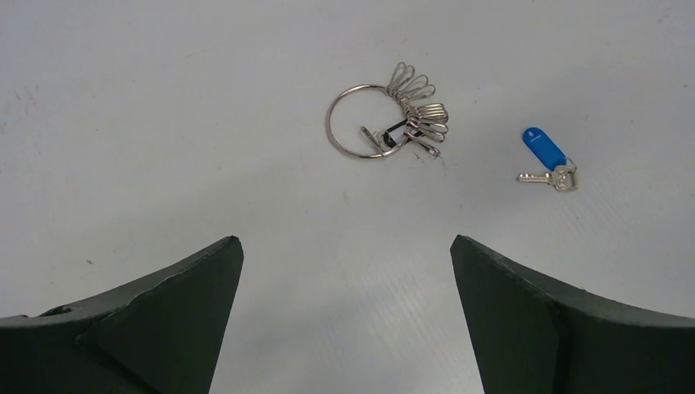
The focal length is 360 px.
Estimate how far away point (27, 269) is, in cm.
30.1
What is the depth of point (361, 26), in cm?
38.6
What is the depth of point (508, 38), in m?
0.376
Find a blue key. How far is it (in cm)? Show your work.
Location: (539, 143)
Edges: (526, 129), (559, 164)
Apparent size = √((559 - 526)² + (164 - 129)²) = 48 px
Actual size ≈ 4.4 cm
Depth = focal length · actual size / apparent size = 360 · 4.4 / 48 = 33.0 cm
